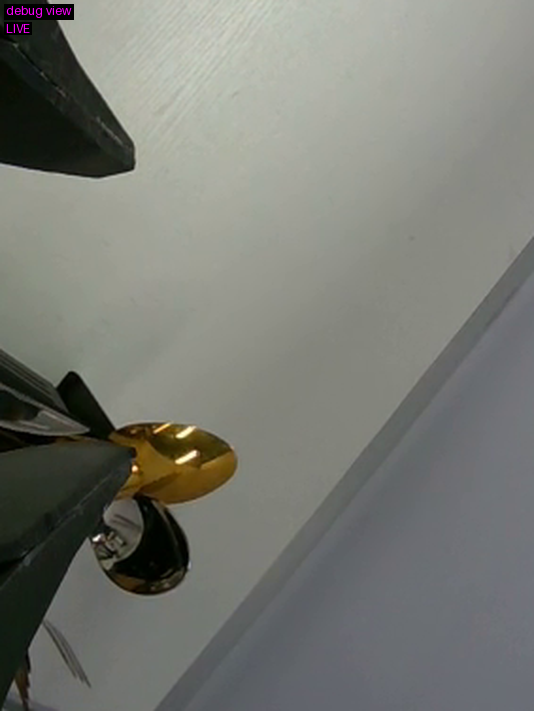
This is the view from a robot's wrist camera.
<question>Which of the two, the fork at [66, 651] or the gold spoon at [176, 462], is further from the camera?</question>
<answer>the fork</answer>
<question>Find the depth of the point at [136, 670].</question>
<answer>~574 mm</answer>
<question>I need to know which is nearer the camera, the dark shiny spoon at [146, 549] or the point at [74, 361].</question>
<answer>the dark shiny spoon at [146, 549]</answer>
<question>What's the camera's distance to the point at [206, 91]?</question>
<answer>~461 mm</answer>
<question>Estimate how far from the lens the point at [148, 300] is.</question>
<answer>~487 mm</answer>
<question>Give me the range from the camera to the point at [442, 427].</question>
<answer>~611 mm</answer>
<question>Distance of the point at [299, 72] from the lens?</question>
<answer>~484 mm</answer>
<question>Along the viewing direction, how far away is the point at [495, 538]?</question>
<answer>~523 mm</answer>
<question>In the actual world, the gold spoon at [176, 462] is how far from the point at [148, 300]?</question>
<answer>~170 mm</answer>
